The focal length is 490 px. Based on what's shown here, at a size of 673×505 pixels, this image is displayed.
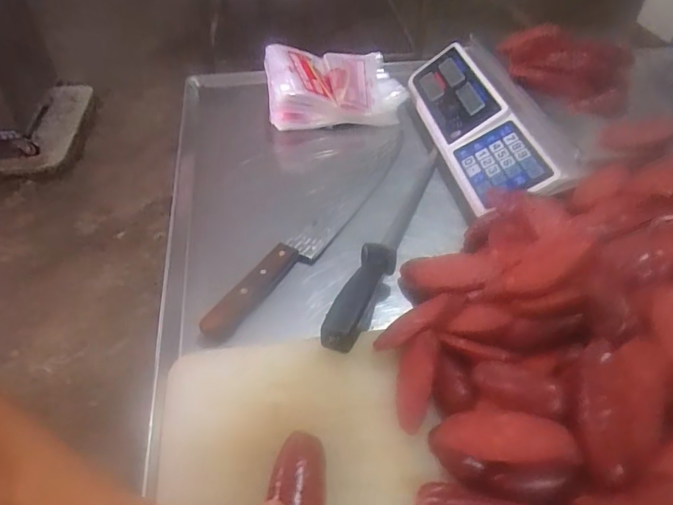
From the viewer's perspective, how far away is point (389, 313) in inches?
19.25

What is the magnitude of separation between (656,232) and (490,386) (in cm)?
19.0

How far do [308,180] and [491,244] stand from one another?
0.869 ft

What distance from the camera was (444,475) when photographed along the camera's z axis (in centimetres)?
34.7

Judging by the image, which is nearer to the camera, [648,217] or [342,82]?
[648,217]

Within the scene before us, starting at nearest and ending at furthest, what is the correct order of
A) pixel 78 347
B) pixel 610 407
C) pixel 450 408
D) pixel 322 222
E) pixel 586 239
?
pixel 610 407 < pixel 450 408 < pixel 586 239 < pixel 322 222 < pixel 78 347

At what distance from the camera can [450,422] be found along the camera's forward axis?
1.183 ft

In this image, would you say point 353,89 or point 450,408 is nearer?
point 450,408

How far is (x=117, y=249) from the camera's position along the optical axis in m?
1.732

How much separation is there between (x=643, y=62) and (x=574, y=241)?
870 mm

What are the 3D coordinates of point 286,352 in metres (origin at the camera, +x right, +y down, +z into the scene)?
(-0.043, 0.086, 0.423)

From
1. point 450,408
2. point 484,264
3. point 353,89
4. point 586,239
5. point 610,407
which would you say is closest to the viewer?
point 610,407

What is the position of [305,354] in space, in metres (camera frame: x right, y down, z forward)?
(-0.027, 0.087, 0.423)

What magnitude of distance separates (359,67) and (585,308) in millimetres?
556

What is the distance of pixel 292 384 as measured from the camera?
40.4 cm

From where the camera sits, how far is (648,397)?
1.014 ft

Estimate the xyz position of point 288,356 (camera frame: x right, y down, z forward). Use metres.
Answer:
(-0.041, 0.088, 0.420)

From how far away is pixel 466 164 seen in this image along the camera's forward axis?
61.5 centimetres

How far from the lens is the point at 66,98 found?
2196mm

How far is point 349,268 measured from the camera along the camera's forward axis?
516 millimetres

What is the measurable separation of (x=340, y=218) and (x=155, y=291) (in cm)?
122.1

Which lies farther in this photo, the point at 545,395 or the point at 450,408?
the point at 450,408

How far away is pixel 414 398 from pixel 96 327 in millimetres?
1396
